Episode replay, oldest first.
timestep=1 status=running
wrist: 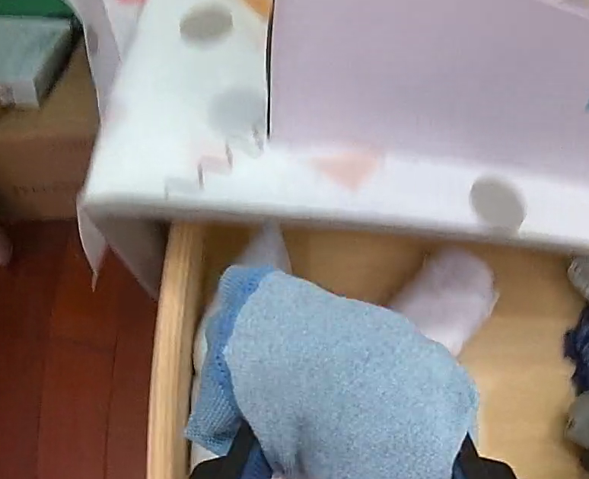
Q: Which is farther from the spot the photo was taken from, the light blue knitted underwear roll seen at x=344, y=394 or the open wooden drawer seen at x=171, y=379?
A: the open wooden drawer
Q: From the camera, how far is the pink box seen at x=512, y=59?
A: 16.2 centimeters
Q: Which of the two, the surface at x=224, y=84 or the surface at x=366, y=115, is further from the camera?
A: the surface at x=224, y=84
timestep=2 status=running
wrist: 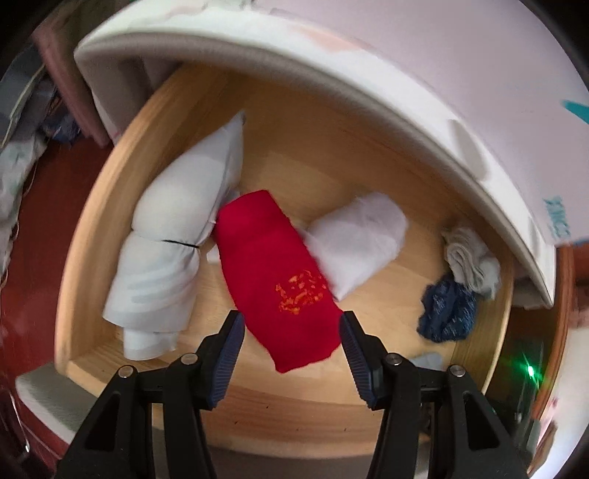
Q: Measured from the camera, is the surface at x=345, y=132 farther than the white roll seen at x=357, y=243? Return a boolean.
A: true
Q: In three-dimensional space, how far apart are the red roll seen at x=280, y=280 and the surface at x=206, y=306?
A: 7.4 centimeters
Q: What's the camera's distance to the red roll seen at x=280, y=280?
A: 14.2 centimeters
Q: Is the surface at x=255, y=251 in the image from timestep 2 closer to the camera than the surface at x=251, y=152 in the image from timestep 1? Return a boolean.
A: true
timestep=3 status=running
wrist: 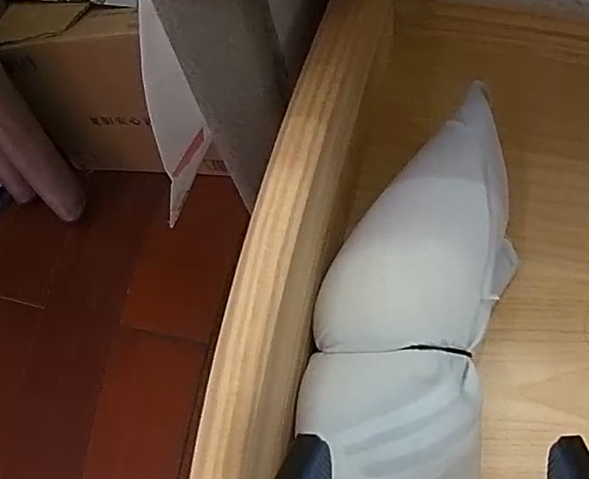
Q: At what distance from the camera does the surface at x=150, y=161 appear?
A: 64.5 centimeters
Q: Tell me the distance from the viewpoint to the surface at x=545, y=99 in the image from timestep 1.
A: 18.0 centimeters
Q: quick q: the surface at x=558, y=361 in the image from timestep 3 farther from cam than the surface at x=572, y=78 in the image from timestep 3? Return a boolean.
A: false
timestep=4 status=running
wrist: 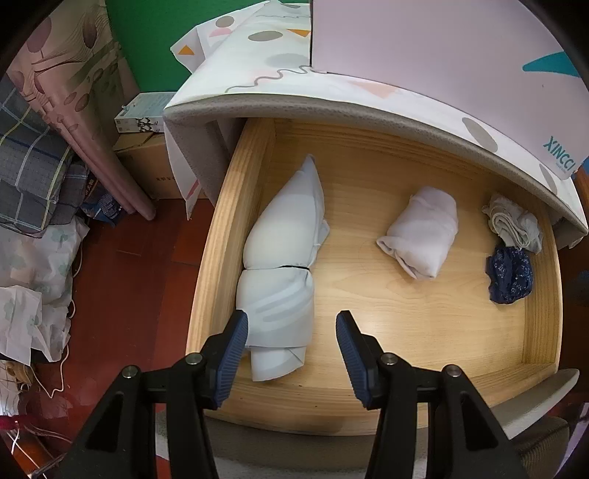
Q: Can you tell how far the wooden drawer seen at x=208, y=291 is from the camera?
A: 13.4 centimeters
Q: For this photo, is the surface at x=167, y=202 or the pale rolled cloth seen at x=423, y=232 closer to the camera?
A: the pale rolled cloth seen at x=423, y=232
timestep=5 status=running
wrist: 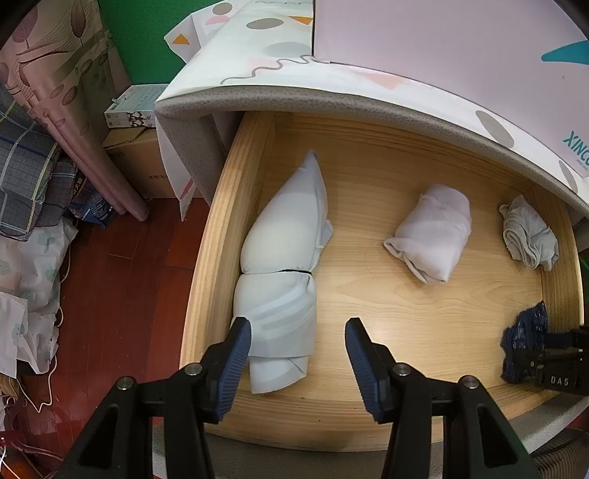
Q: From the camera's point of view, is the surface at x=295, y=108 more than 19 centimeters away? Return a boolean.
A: false
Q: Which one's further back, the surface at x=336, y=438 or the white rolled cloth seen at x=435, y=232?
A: the white rolled cloth seen at x=435, y=232
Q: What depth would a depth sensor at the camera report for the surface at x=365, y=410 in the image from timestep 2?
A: 18.7 centimeters
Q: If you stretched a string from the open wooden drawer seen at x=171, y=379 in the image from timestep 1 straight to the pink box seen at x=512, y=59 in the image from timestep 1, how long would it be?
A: 23.2 centimeters
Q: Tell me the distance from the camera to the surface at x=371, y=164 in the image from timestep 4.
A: 25.1 centimeters
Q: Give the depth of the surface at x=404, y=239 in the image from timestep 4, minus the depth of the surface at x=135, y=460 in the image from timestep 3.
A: -34.4 centimeters
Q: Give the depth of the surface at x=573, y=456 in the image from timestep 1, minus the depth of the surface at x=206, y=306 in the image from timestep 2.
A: 13.4 centimeters
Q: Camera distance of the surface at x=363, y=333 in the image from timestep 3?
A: 17.3 centimeters
